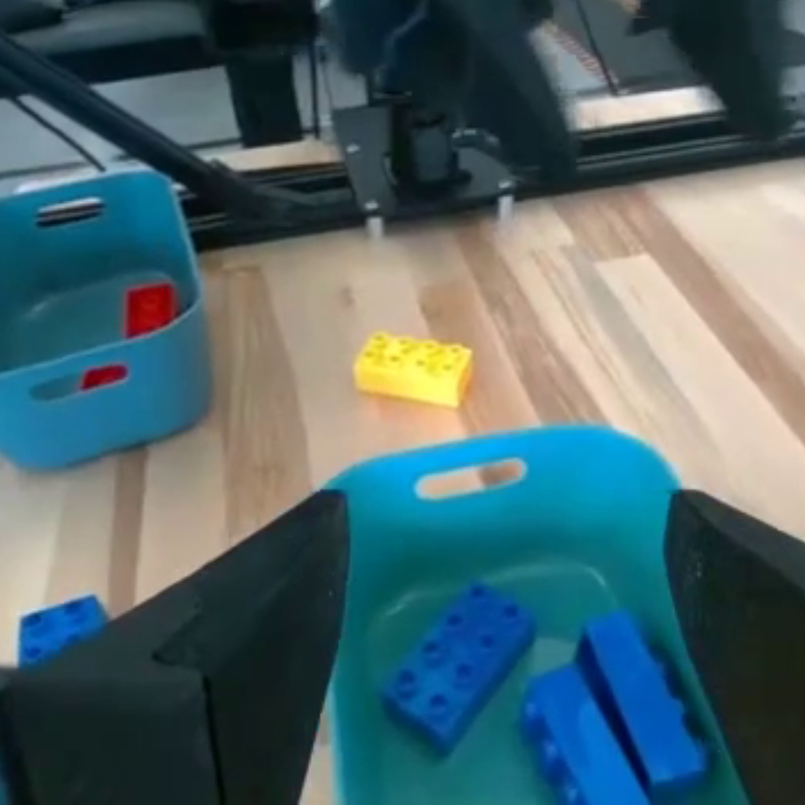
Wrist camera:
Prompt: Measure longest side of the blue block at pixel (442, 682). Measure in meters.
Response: 0.066 meters

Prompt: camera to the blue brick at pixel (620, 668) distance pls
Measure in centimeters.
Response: 27.5 centimeters

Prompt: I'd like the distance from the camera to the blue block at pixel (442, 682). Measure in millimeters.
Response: 286 millimeters

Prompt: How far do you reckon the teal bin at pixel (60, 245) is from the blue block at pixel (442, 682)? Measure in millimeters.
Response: 414 millimeters

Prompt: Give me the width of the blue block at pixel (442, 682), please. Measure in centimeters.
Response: 3.5 centimeters

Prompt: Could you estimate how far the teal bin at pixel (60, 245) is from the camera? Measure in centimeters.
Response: 51.4 centimeters

